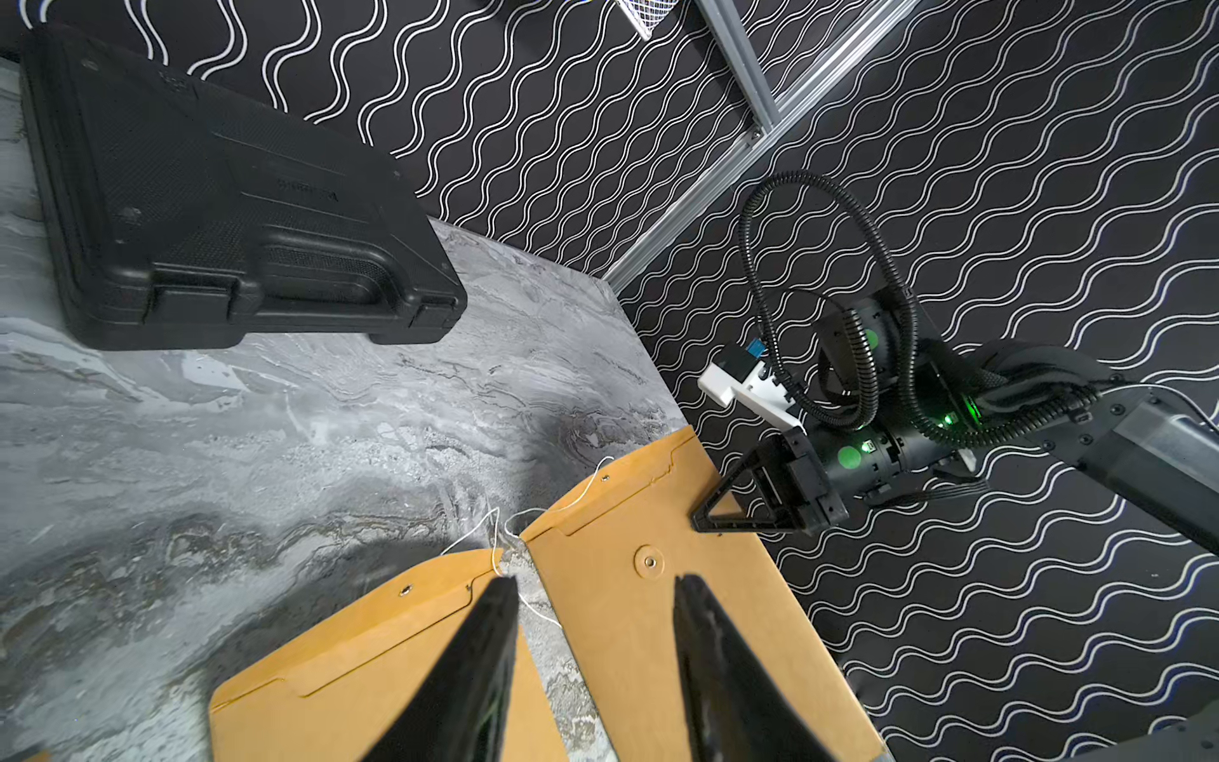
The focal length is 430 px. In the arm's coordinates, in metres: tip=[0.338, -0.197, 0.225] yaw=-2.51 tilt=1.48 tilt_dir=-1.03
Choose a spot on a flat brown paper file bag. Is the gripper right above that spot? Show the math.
Flat brown paper file bag: pixel (633, 614)
Going straight down, the gripper lands: below the image
Offset right in the image ≈ 0.183 m
Offset up in the image ≈ 0.118 m
Image right, in the arm's axes = (cos(yaw), sin(yaw)) = (cos(-2.51), sin(-2.51)) = (-0.807, -0.590)
Image up, in the arm's axes = (-sin(yaw), cos(yaw)) = (0.590, -0.807)
Move = offset right × image right + offset up × image up = 0.183 × (-0.807, -0.590) + 0.118 × (0.590, -0.807) = (-0.078, -0.203) m
Goal = tip + move = (0.338, -0.197) + (-0.078, -0.203) = (0.260, -0.400) m
Distance to move = √((-0.078)² + (-0.203)²) = 0.217 m
Lined up (within 0.02 m)? 0.217 ≥ 0.02, so no
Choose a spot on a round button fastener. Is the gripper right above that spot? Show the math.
Round button fastener: pixel (649, 561)
Going straight down, the gripper lands: below the image
Offset right in the image ≈ 0.176 m
Offset up in the image ≈ 0.145 m
Image right, in the arm's axes = (cos(yaw), sin(yaw)) = (cos(-2.51), sin(-2.51)) = (-0.807, -0.590)
Image up, in the arm's axes = (-sin(yaw), cos(yaw)) = (0.590, -0.807)
Move = offset right × image right + offset up × image up = 0.176 × (-0.807, -0.590) + 0.145 × (0.590, -0.807) = (-0.056, -0.221) m
Goal = tip + move = (0.338, -0.197) + (-0.056, -0.221) = (0.282, -0.418) m
Distance to move = √((-0.056)² + (-0.221)²) = 0.228 m
Lined up (within 0.02 m)? 0.228 ≥ 0.02, so no
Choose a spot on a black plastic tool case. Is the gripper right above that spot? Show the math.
Black plastic tool case: pixel (217, 218)
Going straight down, the gripper lands: below the image
Offset right in the image ≈ -0.173 m
Offset up in the image ≈ 0.192 m
Image right, in the arm's axes = (cos(yaw), sin(yaw)) = (cos(-2.51), sin(-2.51)) = (-0.807, -0.590)
Image up, in the arm's axes = (-sin(yaw), cos(yaw)) = (0.590, -0.807)
Move = offset right × image right + offset up × image up = -0.173 × (-0.807, -0.590) + 0.192 × (0.590, -0.807) = (0.253, -0.053) m
Goal = tip + move = (0.338, -0.197) + (0.253, -0.053) = (0.591, -0.250) m
Distance to move = √(0.253² + (-0.053)²) = 0.258 m
Lined up (within 0.02 m)? 0.258 ≥ 0.02, so no
